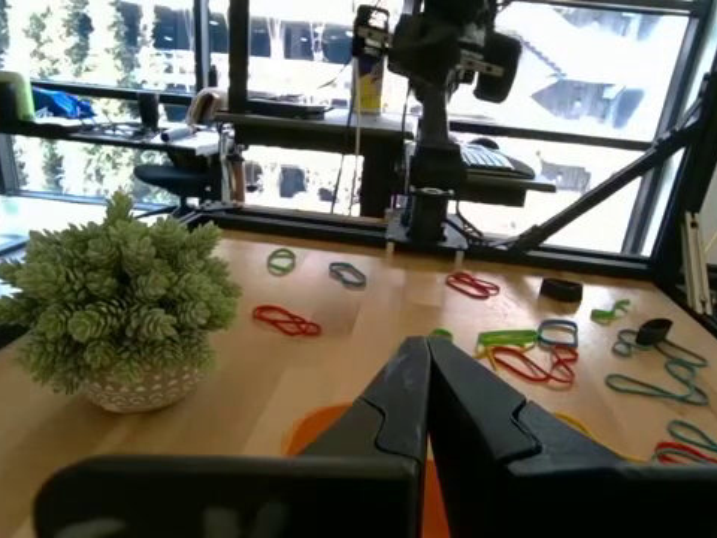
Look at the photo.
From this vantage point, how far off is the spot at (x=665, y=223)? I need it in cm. ~69 centimeters.
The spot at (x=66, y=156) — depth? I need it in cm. ~365 centimeters.
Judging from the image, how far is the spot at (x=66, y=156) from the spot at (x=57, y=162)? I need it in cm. ~9 centimeters.
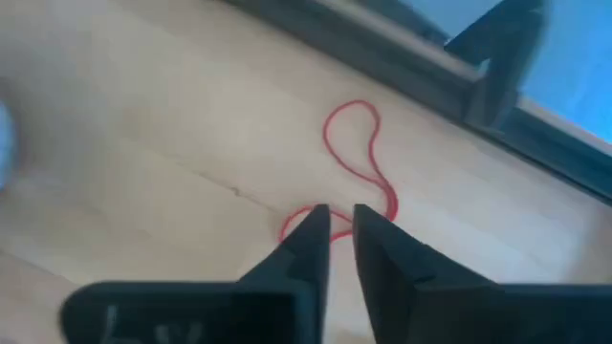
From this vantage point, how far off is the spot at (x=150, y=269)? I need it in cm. ~19 centimeters.
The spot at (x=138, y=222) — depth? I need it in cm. ~18 centimeters.
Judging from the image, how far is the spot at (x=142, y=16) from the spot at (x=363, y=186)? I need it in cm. ~17 centimeters.
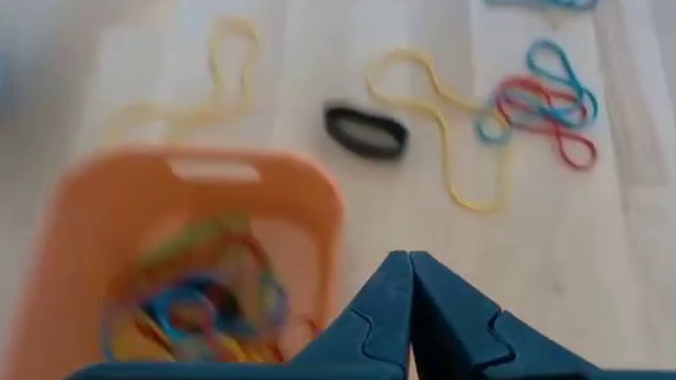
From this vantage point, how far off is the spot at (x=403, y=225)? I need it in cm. ~29 centimeters.
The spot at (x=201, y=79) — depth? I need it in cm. ~33 centimeters.
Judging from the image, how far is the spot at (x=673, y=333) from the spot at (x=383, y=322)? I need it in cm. ~28 centimeters.
